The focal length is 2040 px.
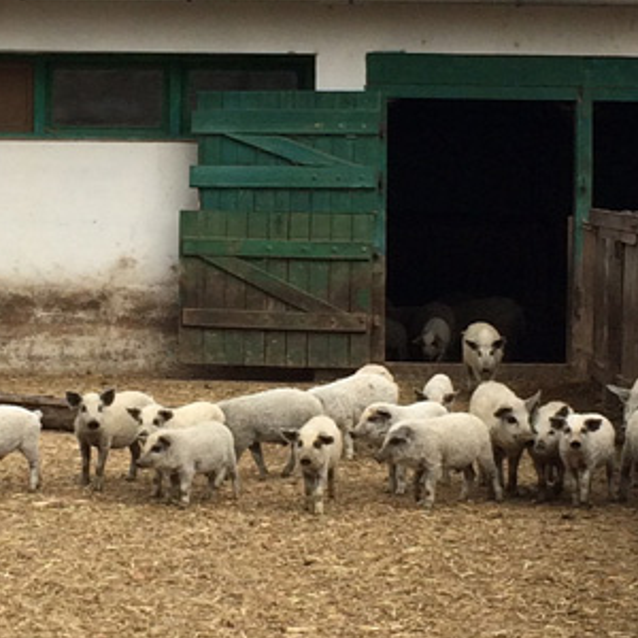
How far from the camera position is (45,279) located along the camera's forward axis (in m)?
15.6

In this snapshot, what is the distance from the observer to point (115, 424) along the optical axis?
11037 millimetres

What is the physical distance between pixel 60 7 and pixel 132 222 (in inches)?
67.8

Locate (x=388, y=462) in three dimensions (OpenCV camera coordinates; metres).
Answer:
(0.36, 0.76, 10.86)

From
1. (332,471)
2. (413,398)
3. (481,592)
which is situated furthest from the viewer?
(413,398)

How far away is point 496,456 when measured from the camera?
11656 millimetres

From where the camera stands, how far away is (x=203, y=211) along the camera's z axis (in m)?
15.3

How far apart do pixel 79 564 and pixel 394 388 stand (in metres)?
3.62

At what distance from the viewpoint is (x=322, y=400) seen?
11.9m

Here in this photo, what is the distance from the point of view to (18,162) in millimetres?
15527

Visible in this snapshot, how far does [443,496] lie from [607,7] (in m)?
5.86

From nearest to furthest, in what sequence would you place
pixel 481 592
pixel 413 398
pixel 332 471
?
1. pixel 481 592
2. pixel 332 471
3. pixel 413 398

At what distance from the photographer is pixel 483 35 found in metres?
15.6

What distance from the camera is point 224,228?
15282 millimetres

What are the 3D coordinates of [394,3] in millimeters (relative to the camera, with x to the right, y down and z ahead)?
(574, -2397, 15489)

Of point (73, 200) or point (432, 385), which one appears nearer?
point (432, 385)

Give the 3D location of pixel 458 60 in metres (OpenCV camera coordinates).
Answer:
(1.06, -1.96, 15.54)

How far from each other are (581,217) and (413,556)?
681 cm

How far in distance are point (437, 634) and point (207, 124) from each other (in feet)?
25.8

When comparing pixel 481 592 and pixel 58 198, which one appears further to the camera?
pixel 58 198

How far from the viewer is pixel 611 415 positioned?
45.0ft

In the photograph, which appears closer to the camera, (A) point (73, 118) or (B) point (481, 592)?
(B) point (481, 592)

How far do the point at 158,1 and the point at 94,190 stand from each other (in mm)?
1524
